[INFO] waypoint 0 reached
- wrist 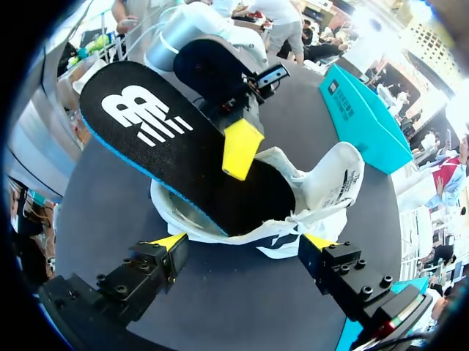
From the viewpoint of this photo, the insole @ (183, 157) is 85 mm away.
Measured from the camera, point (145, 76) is 72 mm away.
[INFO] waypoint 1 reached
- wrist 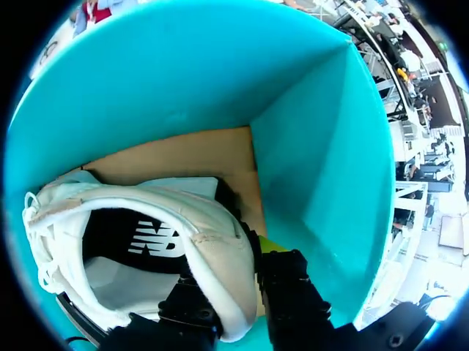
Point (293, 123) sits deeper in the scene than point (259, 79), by 21 mm.
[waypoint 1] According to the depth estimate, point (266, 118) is 122 mm from the camera.
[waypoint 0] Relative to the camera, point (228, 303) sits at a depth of 170 mm.
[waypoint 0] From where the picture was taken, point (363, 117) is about 284 mm away.
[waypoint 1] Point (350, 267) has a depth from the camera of 59 mm.
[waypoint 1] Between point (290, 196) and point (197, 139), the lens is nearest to point (290, 196).
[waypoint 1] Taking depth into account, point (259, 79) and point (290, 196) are 83 mm apart.
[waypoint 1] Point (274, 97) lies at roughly 95 mm from the camera.
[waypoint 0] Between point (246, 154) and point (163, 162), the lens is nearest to point (163, 162).
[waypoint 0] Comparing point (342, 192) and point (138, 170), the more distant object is point (138, 170).
